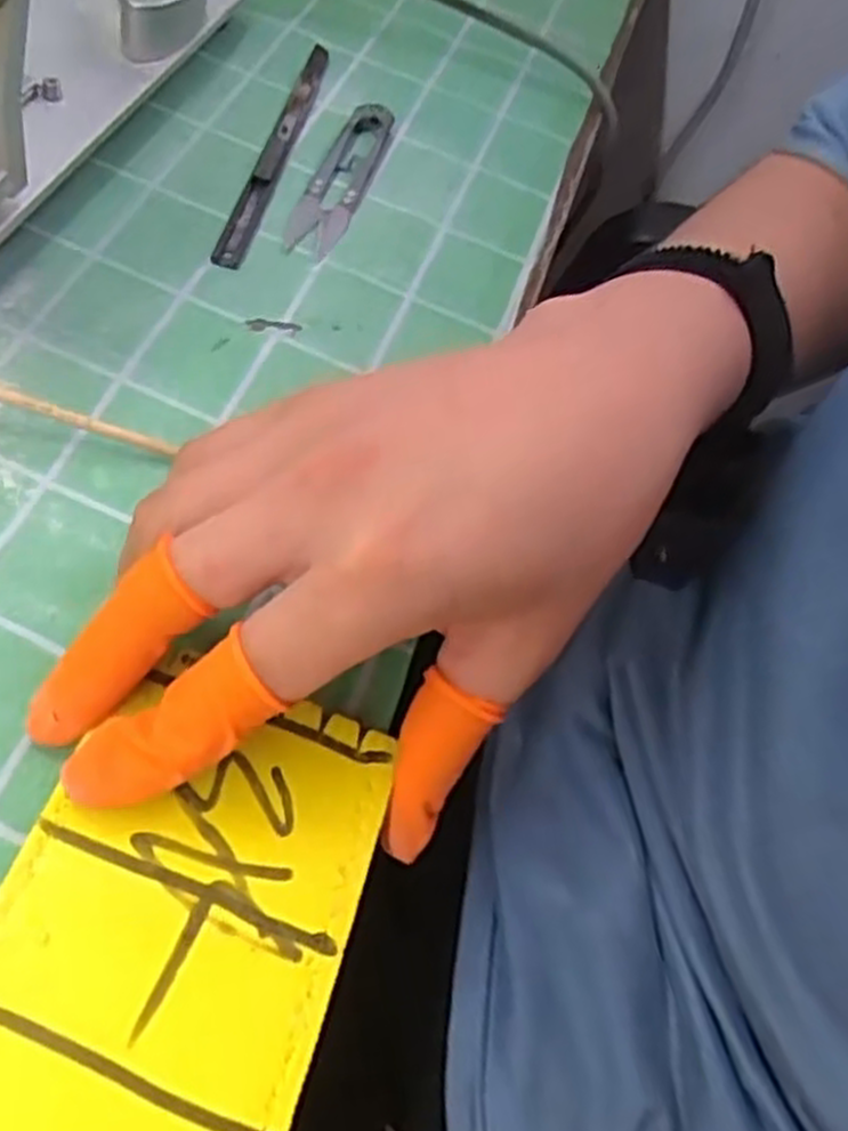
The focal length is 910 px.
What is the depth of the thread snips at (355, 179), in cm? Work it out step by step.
Opposite edges: (373, 104), (290, 251)
Physical size across the line of sight ~ 7.4 cm
Apparent size = sqrt((373 - 290)**2 + (251 - 104)**2) = 169 px
Depth = focal length * physical size / apparent size = 910 * 7.4 / 169 = 39.8 cm
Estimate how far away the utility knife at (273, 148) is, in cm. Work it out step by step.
Opposite edges: (323, 46), (222, 268)
Physical size across the line of sight ~ 10.8 cm
Apparent size = sqrt((323 - 222)**2 + (268 - 46)**2) = 244 px
Depth = focal length * physical size / apparent size = 910 * 10.8 / 244 = 40.3 cm
